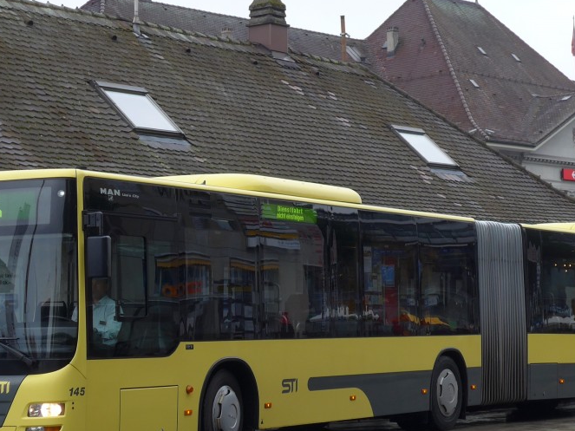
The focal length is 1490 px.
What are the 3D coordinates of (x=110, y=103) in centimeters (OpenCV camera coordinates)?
(-304, -192, 2554)

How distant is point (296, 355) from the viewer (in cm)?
1670

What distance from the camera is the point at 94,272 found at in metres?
13.3

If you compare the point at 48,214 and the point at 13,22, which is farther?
the point at 13,22

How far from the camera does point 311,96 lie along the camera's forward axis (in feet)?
106

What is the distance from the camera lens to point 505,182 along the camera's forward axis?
33306 mm

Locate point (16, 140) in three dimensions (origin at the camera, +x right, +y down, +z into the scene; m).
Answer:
(-4.01, -1.11, 21.98)

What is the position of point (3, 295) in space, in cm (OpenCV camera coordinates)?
(-263, 74, 1366)

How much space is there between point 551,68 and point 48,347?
6099 cm

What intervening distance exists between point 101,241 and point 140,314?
49.6 inches

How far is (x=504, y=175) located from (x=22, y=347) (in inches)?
852

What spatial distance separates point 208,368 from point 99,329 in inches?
72.5

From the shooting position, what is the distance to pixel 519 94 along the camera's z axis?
215ft

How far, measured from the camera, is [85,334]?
1354cm

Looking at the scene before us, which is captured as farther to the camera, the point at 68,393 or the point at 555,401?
the point at 555,401

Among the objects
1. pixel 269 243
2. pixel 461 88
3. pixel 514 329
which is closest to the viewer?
pixel 269 243

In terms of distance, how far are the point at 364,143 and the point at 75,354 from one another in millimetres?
17882

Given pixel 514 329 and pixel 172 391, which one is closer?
pixel 172 391

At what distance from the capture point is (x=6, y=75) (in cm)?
2433

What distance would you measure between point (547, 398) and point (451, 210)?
777 centimetres

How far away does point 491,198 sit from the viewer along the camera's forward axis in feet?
104

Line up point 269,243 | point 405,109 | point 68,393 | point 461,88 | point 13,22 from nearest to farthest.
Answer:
point 68,393, point 269,243, point 13,22, point 405,109, point 461,88

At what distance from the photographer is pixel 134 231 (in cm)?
1435
